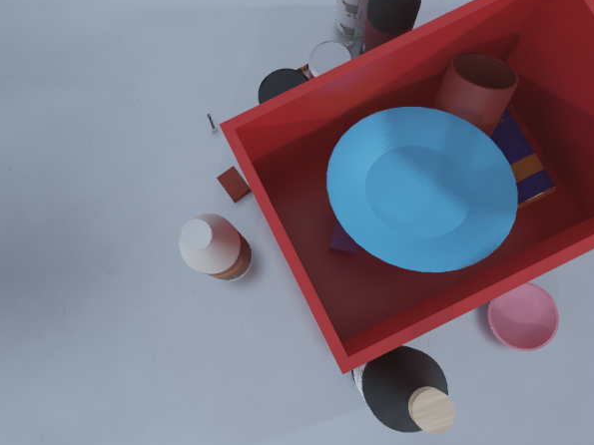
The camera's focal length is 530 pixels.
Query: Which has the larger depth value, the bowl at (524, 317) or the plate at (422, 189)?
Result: The bowl
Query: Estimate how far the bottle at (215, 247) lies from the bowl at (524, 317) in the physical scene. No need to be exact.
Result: 408 millimetres
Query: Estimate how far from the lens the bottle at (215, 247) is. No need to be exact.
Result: 539 millimetres
